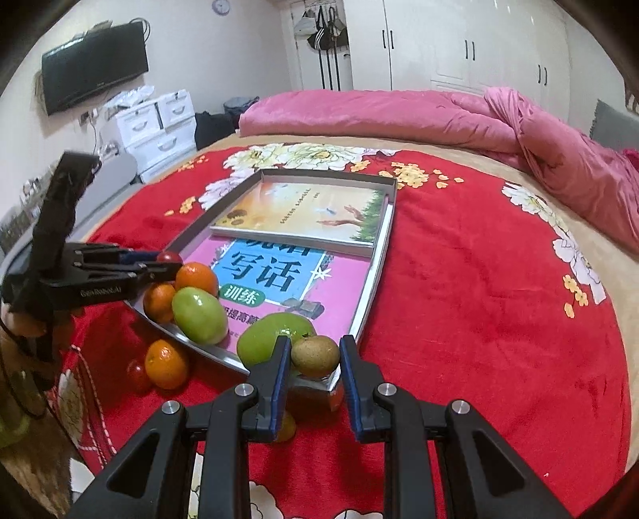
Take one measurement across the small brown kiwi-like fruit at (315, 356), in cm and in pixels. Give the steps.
True size ≈ 2.0 cm
Endpoints: (315, 335), (315, 378)
Apparent size = 378 − 335 = 43 px
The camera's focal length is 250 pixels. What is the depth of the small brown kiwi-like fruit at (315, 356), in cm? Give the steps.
Depth = focal length × true size / apparent size = 250 × 2.0 / 43 = 11.6 cm
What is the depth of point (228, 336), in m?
0.189
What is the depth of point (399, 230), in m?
0.267
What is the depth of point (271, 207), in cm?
31.7
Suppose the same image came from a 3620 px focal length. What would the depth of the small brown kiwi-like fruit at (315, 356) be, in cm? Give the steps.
Depth = focal length × true size / apparent size = 3620 × 2.0 / 43 = 168.4 cm
